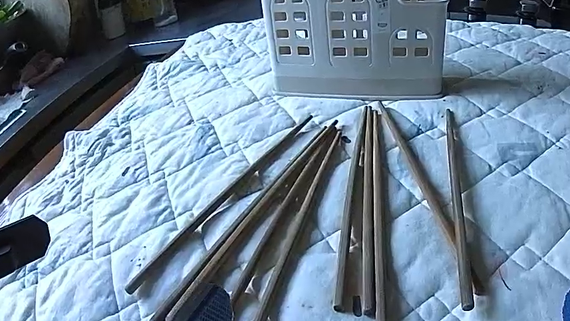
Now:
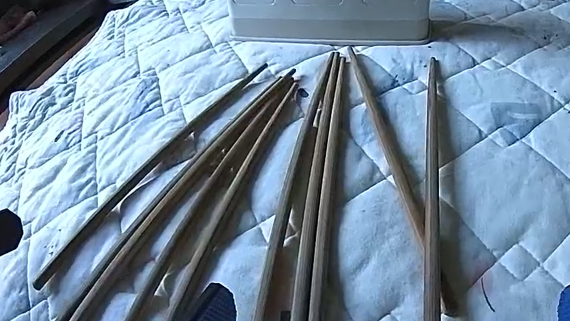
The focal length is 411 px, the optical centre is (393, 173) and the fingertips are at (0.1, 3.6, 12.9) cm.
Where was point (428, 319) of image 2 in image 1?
[464, 295]
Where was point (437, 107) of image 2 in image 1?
[455, 149]
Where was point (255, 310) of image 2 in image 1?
[334, 296]
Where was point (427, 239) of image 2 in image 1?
[457, 243]
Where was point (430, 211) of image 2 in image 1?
[458, 224]
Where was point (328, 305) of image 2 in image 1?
[388, 291]
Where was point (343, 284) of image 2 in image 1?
[398, 276]
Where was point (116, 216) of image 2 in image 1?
[199, 235]
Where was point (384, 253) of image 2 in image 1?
[426, 254]
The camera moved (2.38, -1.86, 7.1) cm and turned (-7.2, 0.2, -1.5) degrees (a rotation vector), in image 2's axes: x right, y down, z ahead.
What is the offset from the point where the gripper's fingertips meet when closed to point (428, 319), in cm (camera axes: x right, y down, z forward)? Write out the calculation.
In image 1: (464, 295)
Lens distortion: small
Without the rotation = (464, 295) rotated by (7.2, -0.2, 1.5) degrees = (458, 242)
Shift in y = 242 - 319 = -77 px
Pixels from centre = 242 - 173 = 69 px
Depth = (focal length · move down - pixels from centre · move ahead) / shift = (411 · (-1.86) - 69 · 7.1) / (-77) = (-764.46 - 489.9) / (-77) = -1254.36 / (-77) = 16.3 cm
Right of the camera ≈ 1.5 cm
Down from the camera ≈ 6.0 cm
From the fingertips = (right, down, depth) - fingertips = (1.5, 6.0, 16.3) - (0.1, 3.6, 12.9) = (1.4, 2.4, 3.4) cm
Between the fingers? no
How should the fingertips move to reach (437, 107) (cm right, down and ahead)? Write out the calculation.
In image 1: (455, 149)
Lens distortion: small
Without the rotation = (455, 149) rotated by (7.2, -0.2, 1.5) degrees = (456, 98)
Shift in x = 456 - 437 = 19 px
Pixels from centre = 456 - 393 = 63 px
Depth = (focal length · move right - pixels from centre · move ahead) / shift = (411 · 2.38 - 63 · 7.1) / 19 = (978.18 - 447.3) / 19 = 530.88 / 19 = 27.9 cm
Right of the camera = (x - centre x) · depth / focal length = (437 - 393) · 27.9 / 411 = 3.0 cm
Down from the camera = (y - centre y) · depth / focal length = (107 - 173) · 27.9 / 411 = -4.5 cm
From the fingertips = (right, down, depth) - fingertips = (3.0, -4.5, 27.9) - (0.1, 3.6, 12.9) = (2.9, -8.1, 15.0) cm
Between the fingers? no
